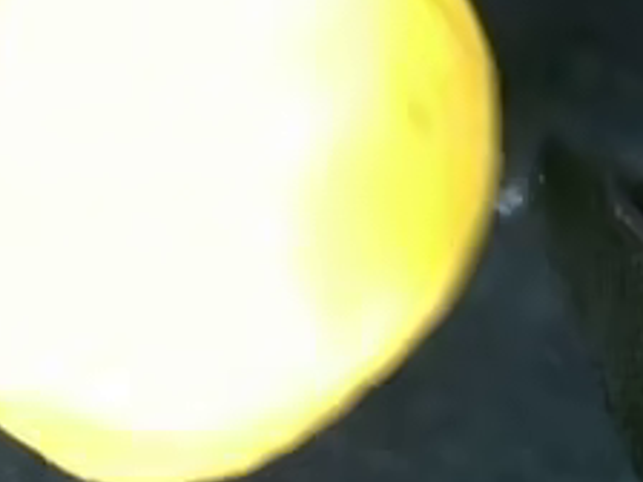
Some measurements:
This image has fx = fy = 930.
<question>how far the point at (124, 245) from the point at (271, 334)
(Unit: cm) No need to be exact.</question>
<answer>About 2 centimetres, straight-line.</answer>
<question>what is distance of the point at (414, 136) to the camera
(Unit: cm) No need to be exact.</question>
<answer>Depth: 10 centimetres.</answer>
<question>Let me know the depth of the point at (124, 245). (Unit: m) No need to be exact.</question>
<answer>Roughly 0.10 metres from the viewpoint.</answer>
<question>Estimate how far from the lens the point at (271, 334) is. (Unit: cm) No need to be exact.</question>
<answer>About 10 centimetres.</answer>
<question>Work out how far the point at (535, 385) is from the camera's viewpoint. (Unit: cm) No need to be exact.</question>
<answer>About 18 centimetres.</answer>
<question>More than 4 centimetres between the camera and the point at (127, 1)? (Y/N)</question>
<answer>Y</answer>
